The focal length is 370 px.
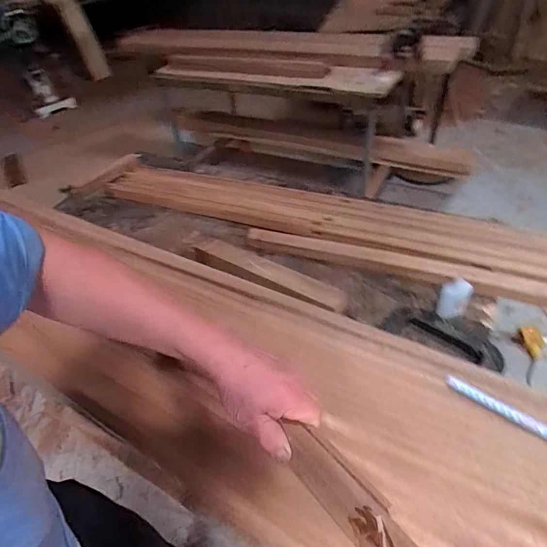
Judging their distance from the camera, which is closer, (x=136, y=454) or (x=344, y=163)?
(x=136, y=454)

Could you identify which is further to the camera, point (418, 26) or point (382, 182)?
point (382, 182)

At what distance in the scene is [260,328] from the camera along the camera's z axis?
611 millimetres

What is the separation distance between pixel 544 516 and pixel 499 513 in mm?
44

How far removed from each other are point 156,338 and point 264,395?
0.402ft

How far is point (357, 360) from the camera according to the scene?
1.773 feet

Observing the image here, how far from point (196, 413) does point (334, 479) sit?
0.26 metres

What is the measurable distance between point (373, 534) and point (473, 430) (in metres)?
0.24

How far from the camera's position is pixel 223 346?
1.256 feet

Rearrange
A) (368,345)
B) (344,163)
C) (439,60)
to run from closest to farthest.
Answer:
(368,345) < (439,60) < (344,163)

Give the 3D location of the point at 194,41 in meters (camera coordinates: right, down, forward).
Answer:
(-0.421, -1.231, 1.951)

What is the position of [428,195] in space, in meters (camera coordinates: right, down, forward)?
(0.888, -0.445, 2.101)

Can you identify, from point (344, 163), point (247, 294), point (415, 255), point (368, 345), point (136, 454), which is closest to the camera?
point (368, 345)

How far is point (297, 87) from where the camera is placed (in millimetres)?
1524

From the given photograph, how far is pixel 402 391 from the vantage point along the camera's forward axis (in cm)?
50.2

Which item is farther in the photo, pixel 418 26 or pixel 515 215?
pixel 515 215

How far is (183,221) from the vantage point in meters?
1.01

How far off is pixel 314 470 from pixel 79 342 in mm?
489

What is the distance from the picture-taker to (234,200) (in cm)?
98.2

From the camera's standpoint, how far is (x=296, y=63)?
4.645ft

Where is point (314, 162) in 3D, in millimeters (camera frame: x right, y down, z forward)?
(276, -737, 2447)

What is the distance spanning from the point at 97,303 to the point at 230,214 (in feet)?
2.10

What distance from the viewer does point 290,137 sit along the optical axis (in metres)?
2.23
